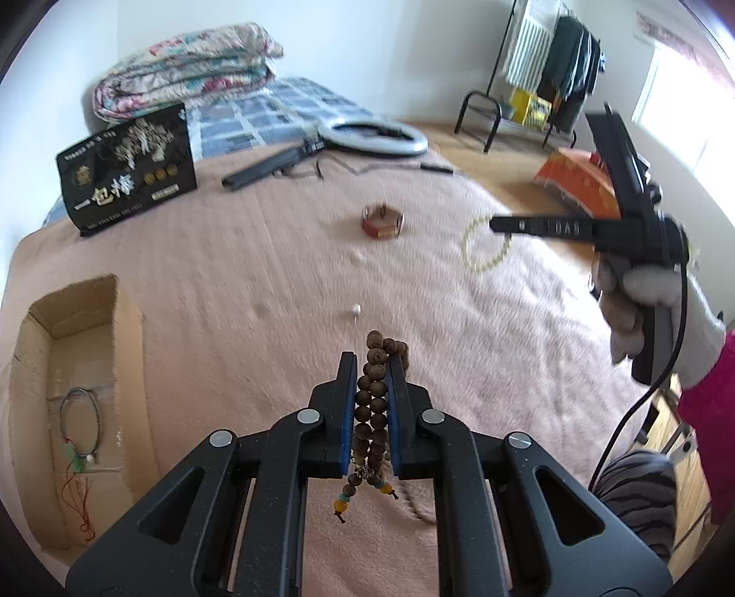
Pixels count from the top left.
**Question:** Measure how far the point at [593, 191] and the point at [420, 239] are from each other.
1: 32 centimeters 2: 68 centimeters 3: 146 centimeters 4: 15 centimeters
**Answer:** 3

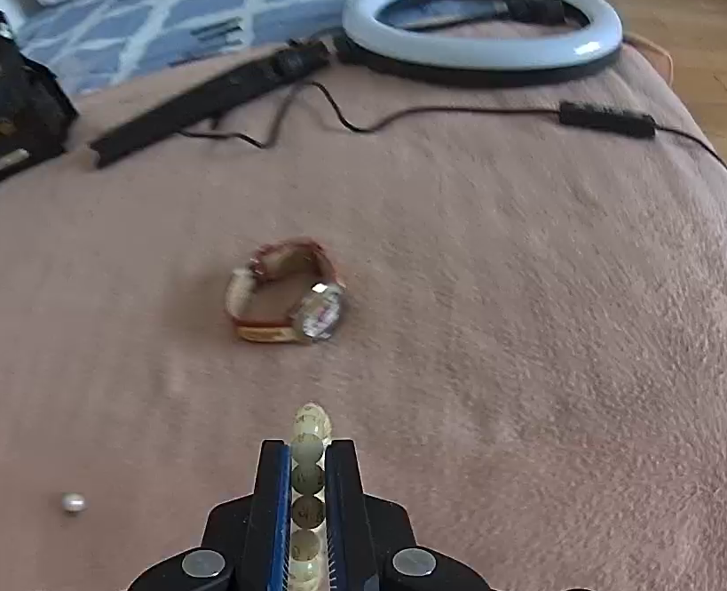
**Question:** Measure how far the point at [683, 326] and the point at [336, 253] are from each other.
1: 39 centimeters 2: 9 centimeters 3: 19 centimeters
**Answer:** 3

